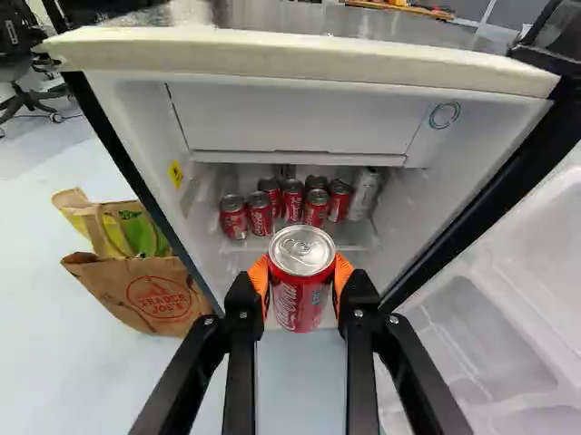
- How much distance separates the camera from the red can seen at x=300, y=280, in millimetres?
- 153 millimetres
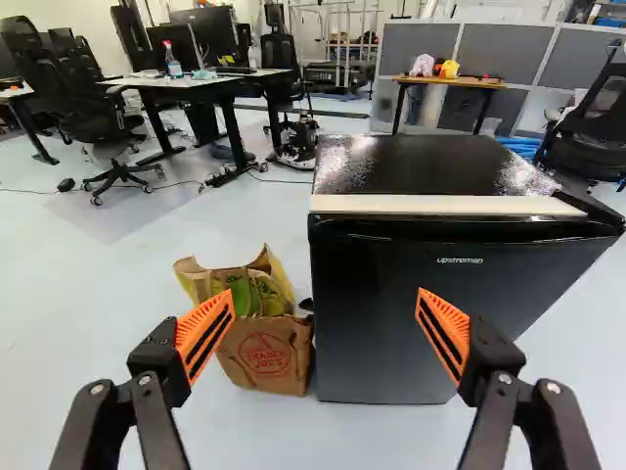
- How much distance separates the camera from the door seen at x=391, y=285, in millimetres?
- 395 millimetres
